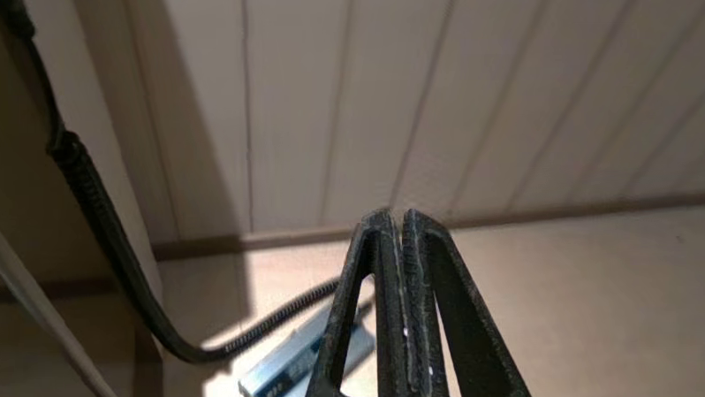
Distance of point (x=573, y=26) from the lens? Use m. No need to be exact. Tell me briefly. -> That's 0.79 m.
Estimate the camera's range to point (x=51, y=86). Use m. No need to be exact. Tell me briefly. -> Approximately 0.51 m.
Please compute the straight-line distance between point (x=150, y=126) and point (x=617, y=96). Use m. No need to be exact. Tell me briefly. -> Just about 0.74 m.
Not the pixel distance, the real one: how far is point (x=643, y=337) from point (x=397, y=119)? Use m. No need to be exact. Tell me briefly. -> The distance is about 0.69 m.
